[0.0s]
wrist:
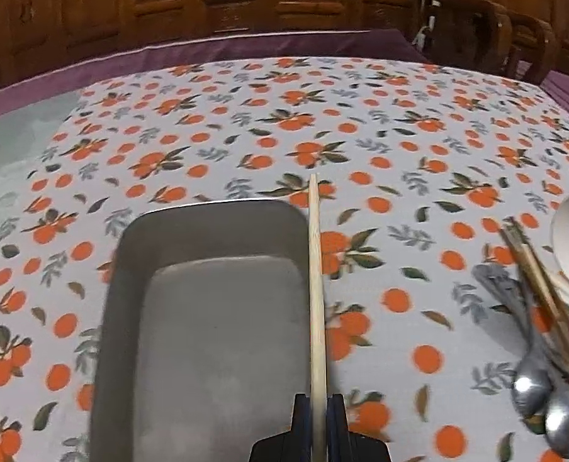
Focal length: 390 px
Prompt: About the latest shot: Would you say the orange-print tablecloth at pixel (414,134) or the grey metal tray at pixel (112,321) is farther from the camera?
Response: orange-print tablecloth

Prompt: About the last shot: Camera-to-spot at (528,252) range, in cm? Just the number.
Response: 28

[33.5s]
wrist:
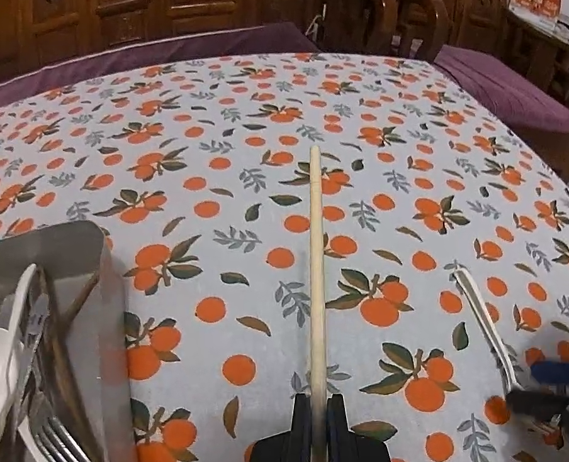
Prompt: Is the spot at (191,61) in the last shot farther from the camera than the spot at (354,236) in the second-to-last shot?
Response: yes

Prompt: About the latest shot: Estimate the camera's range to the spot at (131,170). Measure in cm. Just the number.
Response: 37

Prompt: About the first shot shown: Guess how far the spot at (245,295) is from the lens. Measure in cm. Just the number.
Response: 26

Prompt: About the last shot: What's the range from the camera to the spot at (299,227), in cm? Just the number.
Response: 32

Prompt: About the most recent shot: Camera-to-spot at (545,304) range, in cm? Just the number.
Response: 28

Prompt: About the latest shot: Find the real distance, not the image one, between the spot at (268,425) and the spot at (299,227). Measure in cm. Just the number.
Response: 16

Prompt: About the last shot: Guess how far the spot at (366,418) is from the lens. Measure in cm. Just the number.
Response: 21

